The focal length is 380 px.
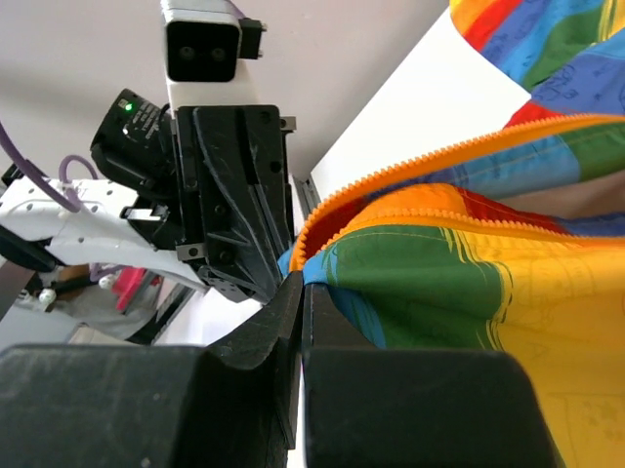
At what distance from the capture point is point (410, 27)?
0.634m

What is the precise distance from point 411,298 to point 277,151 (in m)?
0.140

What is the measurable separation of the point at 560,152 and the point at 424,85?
38.7 cm

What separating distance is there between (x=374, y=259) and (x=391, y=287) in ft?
0.037

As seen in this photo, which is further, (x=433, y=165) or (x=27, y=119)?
(x=27, y=119)

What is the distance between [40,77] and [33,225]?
30.7 centimetres

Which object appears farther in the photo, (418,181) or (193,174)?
(193,174)

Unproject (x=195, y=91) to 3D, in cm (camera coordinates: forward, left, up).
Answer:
(24.0, 7.9, 8.8)

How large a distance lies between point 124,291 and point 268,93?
1.039m

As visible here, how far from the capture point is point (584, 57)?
321mm

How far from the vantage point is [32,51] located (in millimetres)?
563

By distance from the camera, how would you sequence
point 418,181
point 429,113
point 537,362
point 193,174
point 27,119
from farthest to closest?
point 27,119, point 429,113, point 193,174, point 418,181, point 537,362

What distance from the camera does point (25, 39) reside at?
55.3cm

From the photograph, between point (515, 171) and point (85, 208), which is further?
point (85, 208)

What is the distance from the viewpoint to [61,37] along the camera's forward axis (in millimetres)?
558

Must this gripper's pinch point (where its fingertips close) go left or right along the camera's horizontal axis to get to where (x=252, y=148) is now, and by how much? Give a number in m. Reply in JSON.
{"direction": "left", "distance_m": 0.036}

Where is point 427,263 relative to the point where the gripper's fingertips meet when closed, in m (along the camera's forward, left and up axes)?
(-0.013, -0.043, 0.008)

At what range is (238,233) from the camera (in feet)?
0.750

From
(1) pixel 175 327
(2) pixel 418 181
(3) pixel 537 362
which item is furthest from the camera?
(1) pixel 175 327

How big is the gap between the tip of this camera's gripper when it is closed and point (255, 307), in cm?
47.9

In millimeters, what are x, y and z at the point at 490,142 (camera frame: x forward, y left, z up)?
(182, -81, 42)

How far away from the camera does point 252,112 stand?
0.777ft

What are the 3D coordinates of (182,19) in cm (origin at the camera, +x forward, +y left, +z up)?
(20.8, 7.6, 11.7)

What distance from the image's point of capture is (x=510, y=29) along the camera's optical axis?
1.421 feet

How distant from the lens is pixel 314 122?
2.295 ft

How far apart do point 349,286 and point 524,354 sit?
0.235 feet

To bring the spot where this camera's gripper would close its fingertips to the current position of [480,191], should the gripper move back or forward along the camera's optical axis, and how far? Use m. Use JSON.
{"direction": "forward", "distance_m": 0.026}
